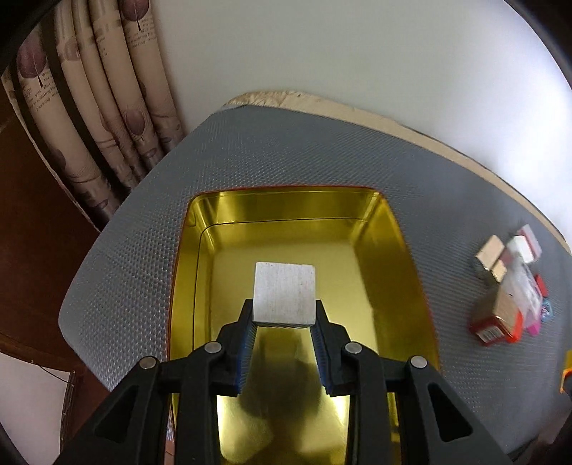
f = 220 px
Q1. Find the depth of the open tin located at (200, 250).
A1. 7.3 inches

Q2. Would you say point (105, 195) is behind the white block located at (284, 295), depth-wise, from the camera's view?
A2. yes

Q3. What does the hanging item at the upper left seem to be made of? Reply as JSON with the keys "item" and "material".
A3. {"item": "patterned curtain", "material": "fabric"}

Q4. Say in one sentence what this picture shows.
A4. It shows a robot gripper holding a small pale block over an open golden container, with some small packages off to the right.

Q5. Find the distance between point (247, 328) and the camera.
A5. 3.7 inches

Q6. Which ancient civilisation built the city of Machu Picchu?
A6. Machu Picchu was built by the Inca.

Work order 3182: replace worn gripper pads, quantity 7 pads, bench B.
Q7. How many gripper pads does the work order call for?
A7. The work order calls for 7 pads.

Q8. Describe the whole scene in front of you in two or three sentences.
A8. My black gripper holds a small white block above an open, gold-coloured container on a grey woven-looking surface. Several small packages and boxes are clustered on the right, and a patterned curtain hangs at the upper left. A pale wall fills the background.

